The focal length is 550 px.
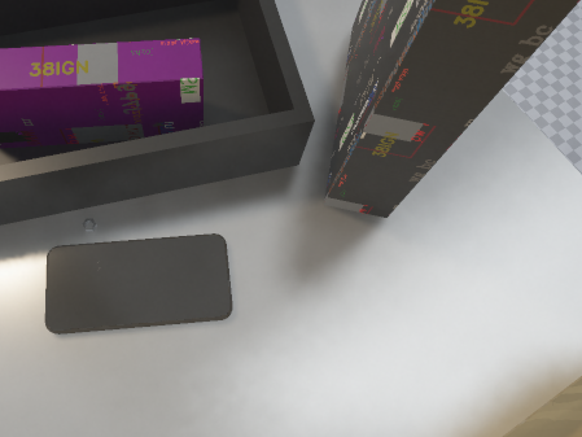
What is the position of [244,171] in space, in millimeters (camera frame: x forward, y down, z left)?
(456, -39, 39)

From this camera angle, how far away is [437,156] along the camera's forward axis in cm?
36.5

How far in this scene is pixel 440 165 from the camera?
1.623 ft

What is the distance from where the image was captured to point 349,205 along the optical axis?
458 millimetres

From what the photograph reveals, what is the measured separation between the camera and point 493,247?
0.474m

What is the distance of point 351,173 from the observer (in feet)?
1.326

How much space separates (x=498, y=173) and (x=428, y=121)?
0.197 m

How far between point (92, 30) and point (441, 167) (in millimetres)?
341

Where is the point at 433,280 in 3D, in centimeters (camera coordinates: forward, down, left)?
(45.6, 5.0, -11.2)

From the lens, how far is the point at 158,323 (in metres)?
0.404

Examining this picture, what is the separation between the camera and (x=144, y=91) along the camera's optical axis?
39.2cm

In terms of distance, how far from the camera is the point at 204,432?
39.0 cm

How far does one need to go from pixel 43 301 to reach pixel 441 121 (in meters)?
0.310

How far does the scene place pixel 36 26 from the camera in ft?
1.571

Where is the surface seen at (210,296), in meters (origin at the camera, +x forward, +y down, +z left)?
(0.416, 0.060, 0.062)
